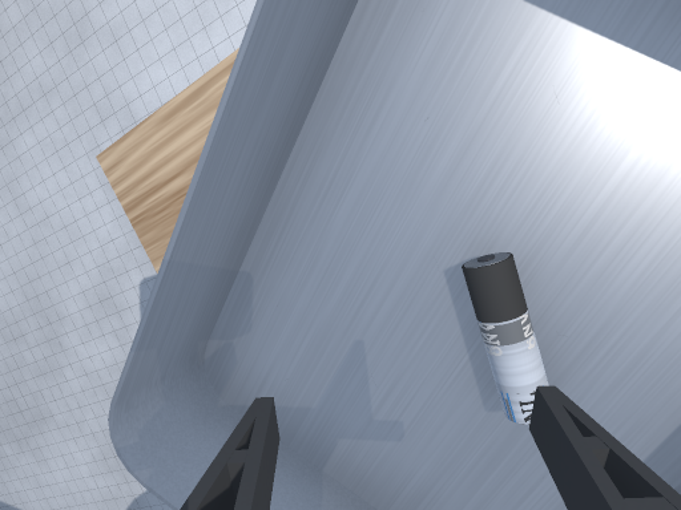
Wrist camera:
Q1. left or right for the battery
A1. right

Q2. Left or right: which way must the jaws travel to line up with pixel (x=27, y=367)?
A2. left

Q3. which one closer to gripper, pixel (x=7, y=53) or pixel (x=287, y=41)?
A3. pixel (x=287, y=41)

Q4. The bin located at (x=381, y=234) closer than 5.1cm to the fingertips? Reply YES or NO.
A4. NO

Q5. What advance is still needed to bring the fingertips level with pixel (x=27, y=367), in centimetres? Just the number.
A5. 17.9

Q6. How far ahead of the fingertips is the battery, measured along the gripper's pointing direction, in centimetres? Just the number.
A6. 7.6

